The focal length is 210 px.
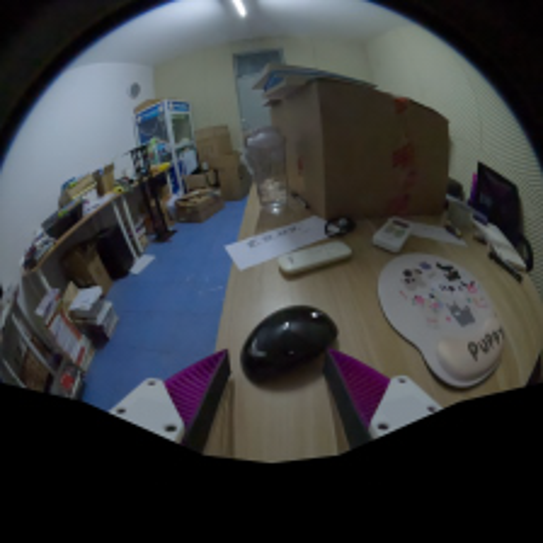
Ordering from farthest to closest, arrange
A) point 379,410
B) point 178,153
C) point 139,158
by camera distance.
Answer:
point 178,153 → point 139,158 → point 379,410

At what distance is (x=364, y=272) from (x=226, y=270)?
141.6cm

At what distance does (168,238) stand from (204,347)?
1648 millimetres

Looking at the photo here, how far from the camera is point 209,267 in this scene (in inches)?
66.14

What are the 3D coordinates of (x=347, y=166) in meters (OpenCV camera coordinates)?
(0.152, -0.210, 0.368)

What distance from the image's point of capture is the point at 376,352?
19.4cm

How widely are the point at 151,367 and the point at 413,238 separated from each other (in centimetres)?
129.2

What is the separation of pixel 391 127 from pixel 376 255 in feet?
0.940

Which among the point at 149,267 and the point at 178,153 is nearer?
the point at 149,267

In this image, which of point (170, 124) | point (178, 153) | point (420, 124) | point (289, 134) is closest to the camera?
point (420, 124)

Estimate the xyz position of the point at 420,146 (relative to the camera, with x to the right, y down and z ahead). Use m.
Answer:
(0.352, -0.294, 0.336)

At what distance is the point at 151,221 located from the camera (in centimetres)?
216.1

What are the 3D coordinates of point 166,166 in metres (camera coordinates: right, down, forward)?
(-1.438, -1.426, 2.363)

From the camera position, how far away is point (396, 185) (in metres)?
0.398

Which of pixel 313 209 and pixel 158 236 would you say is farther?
pixel 158 236

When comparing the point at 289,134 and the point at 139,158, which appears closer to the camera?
the point at 289,134

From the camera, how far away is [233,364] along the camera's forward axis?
0.678 ft

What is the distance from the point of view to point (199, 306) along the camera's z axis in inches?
52.59

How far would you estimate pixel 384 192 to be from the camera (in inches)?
16.11

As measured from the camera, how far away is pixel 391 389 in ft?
0.276

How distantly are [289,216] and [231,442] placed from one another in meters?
0.457

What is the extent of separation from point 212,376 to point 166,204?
2.890m

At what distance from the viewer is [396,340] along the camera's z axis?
20.0 cm
